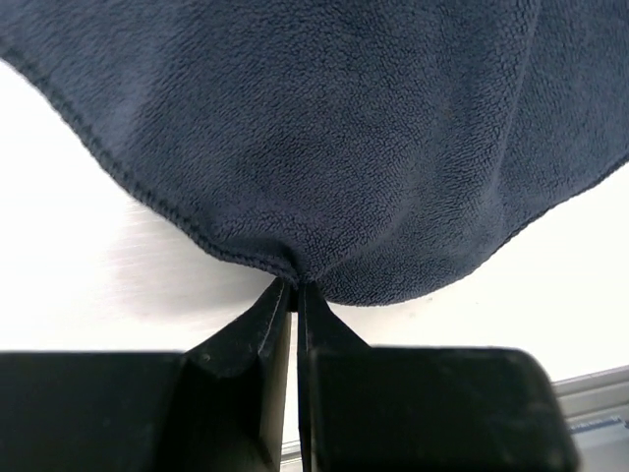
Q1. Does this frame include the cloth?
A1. yes

